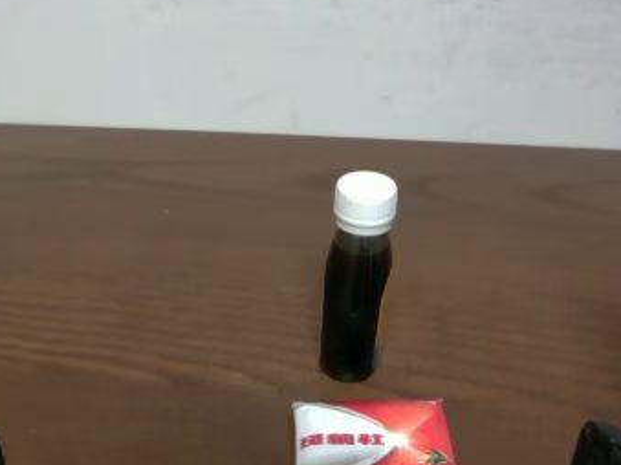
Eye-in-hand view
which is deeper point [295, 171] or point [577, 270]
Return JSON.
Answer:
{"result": "point [295, 171]"}
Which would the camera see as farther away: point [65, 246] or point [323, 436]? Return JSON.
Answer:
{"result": "point [65, 246]"}
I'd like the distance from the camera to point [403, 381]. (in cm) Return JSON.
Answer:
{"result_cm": 33.3}
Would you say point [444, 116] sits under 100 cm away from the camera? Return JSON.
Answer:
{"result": true}
